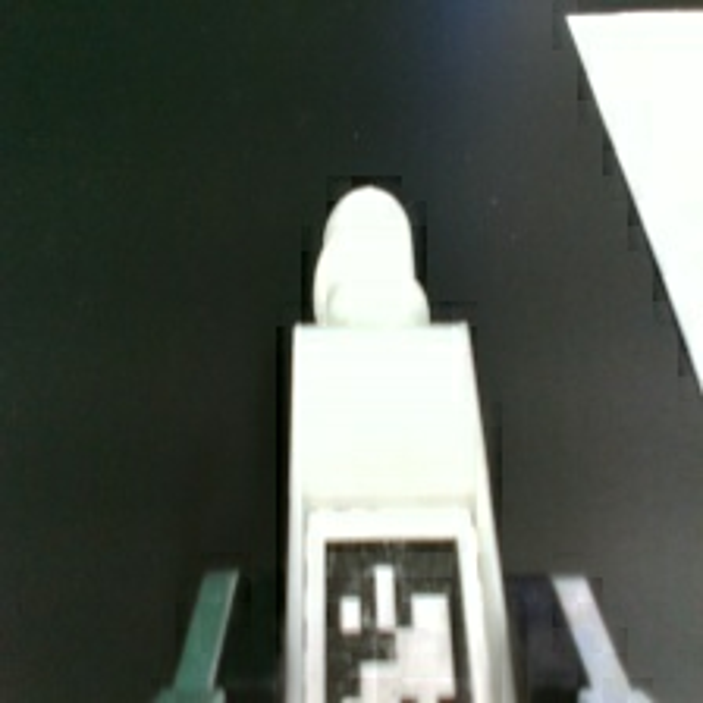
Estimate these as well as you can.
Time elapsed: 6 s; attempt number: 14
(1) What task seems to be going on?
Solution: The gripper seems to be picking up or handling a white tagged block, perhaps for assembly.
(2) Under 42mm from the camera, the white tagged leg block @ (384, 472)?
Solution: no
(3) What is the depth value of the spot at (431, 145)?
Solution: Somewhere near 153mm.
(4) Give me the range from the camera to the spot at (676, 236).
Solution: Somewhere near 143mm.
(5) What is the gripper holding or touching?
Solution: The white tagged block is between its fingers, though firm contact isn't clear.
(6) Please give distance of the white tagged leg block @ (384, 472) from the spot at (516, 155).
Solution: approx 102mm
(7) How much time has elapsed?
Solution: 6 s
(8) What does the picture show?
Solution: A white block with a rounded knob on its end and a black-and-white square tag sits between two gripper fingers over a dark surface, with a flat white piece at the upper right.
